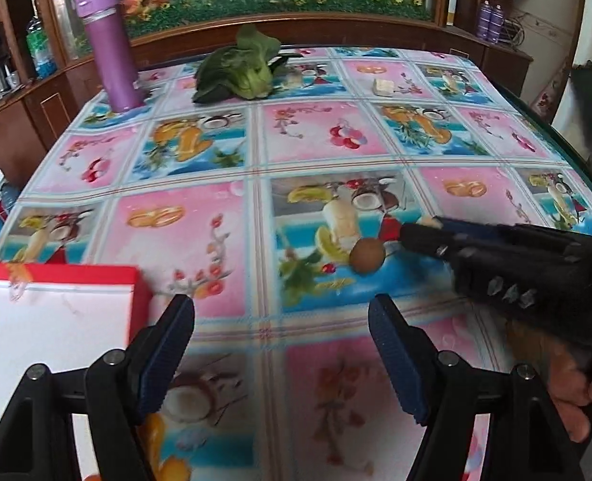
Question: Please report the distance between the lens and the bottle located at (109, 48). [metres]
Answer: 0.290 metres

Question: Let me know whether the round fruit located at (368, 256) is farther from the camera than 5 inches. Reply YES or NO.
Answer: YES

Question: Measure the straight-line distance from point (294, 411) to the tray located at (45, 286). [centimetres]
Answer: 20.4 centimetres

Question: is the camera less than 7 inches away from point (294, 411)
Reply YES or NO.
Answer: YES

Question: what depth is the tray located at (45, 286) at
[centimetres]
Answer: 16.6 centimetres

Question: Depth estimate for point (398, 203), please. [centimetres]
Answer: 23.7 centimetres

